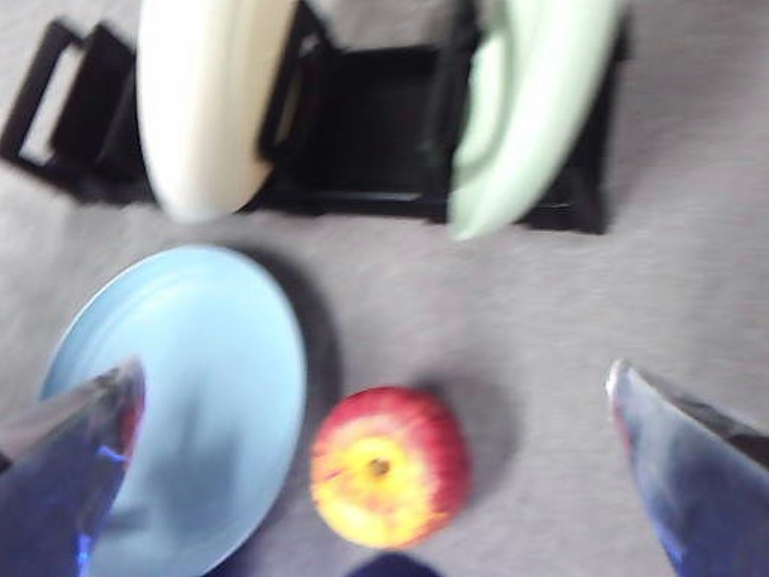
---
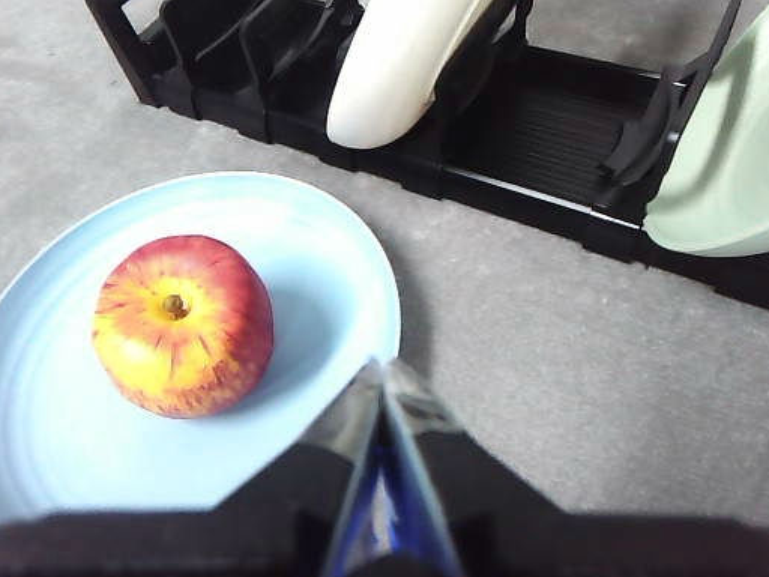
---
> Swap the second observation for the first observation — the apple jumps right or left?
Right.
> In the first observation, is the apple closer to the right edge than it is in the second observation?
Yes.
